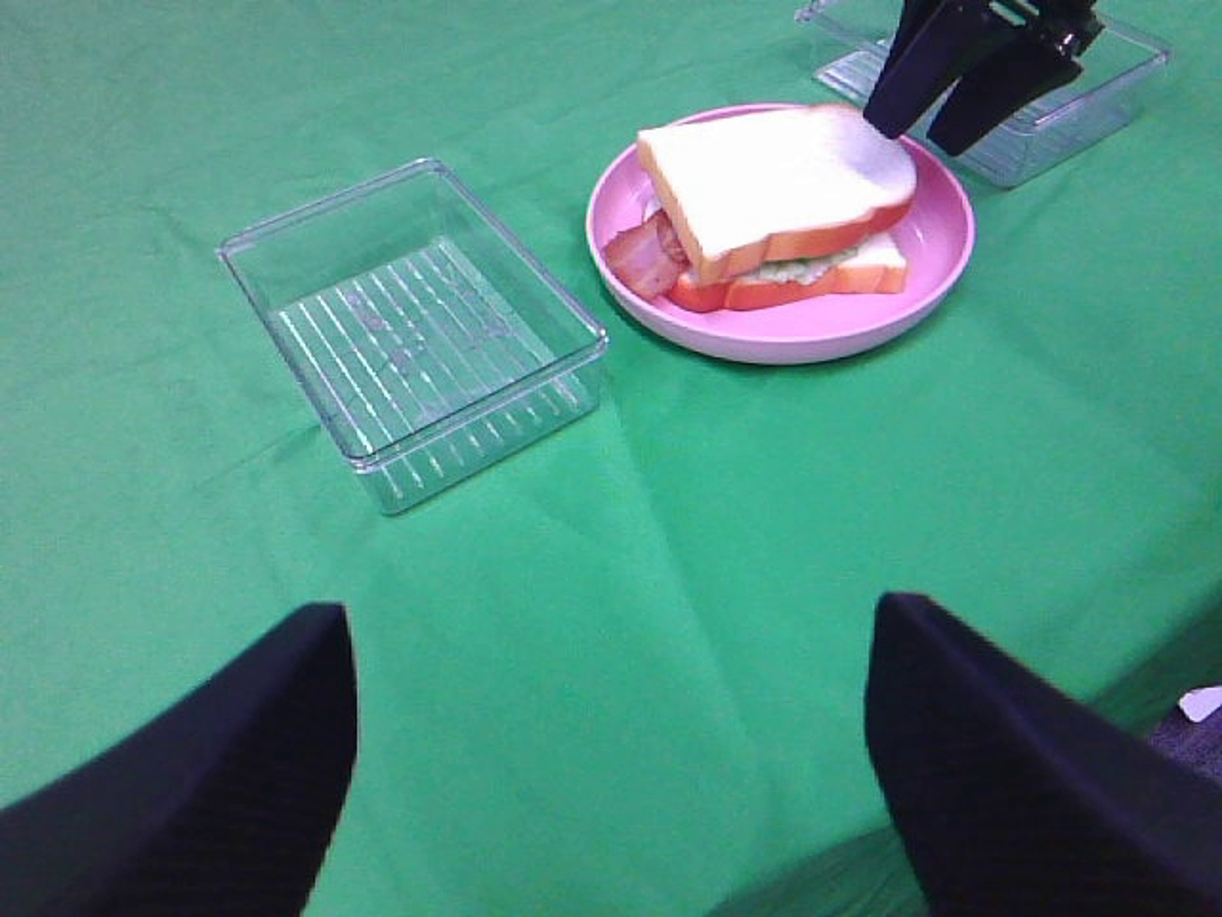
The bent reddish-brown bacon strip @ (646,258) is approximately 4 centimeters in width.
